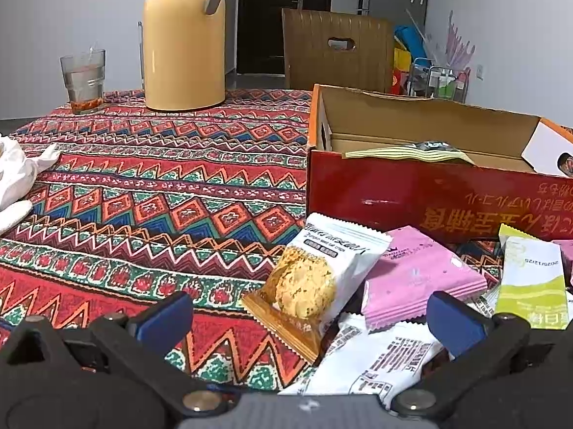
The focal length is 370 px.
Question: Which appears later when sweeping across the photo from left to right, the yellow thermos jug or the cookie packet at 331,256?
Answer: the cookie packet

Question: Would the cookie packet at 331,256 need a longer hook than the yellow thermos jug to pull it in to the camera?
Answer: no

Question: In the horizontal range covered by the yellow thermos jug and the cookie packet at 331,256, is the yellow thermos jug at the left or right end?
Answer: left

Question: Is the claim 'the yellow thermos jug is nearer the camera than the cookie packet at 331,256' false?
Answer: yes

